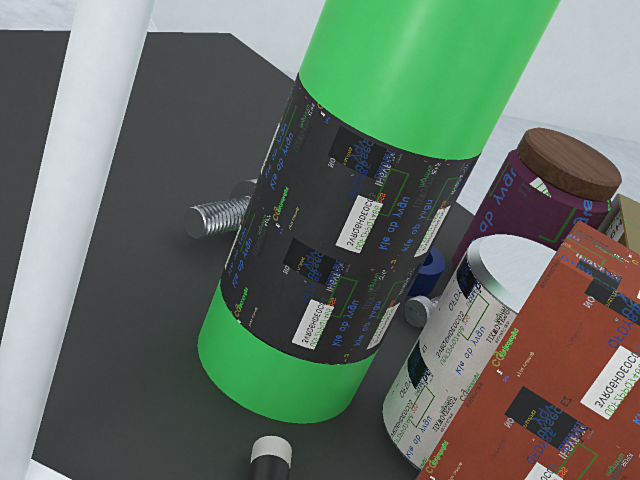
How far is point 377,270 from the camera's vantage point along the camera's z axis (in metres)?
0.369

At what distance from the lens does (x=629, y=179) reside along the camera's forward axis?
3596mm

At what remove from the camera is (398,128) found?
13.04 inches

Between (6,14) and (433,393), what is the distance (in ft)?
4.652

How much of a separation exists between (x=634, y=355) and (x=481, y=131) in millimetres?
126

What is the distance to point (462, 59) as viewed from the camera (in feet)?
1.039

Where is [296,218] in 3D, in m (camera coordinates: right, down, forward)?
(-0.010, -0.009, 0.362)

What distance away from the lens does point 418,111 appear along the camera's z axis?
327 mm

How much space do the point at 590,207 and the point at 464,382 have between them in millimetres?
199

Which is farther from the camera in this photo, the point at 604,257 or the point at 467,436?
the point at 467,436

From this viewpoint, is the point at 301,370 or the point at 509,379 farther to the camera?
the point at 301,370

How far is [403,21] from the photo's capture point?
1.027ft

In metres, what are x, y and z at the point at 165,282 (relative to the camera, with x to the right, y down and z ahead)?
(-0.086, 0.024, 0.470)

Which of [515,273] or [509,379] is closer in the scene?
[509,379]

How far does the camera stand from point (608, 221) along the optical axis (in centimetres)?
55.6

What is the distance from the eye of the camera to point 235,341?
402 mm

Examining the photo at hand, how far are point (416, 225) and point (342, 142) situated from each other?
0.166 ft
